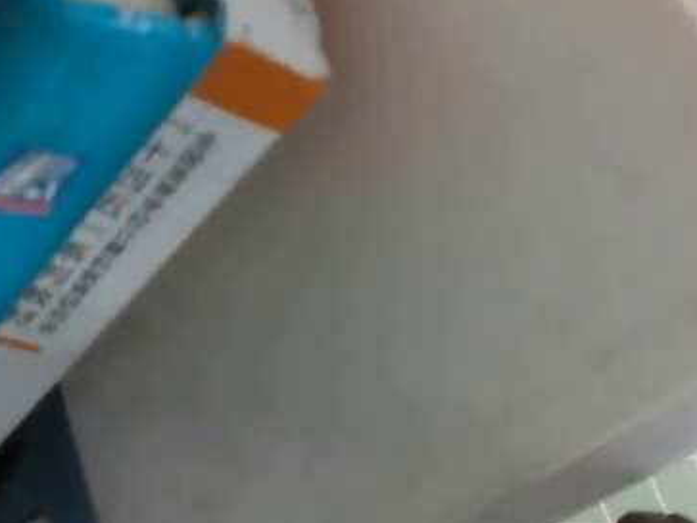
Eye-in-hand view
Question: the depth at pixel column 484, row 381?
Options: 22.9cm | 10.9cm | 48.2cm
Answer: 10.9cm

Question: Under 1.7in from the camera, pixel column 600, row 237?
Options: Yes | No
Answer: No

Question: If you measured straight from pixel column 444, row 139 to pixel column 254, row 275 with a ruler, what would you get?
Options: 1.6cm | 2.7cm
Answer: 2.7cm

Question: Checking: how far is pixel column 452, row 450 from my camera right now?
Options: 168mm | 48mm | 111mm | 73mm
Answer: 111mm

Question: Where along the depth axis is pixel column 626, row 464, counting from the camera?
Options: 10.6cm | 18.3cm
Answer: 10.6cm

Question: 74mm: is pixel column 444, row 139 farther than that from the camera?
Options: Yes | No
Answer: Yes

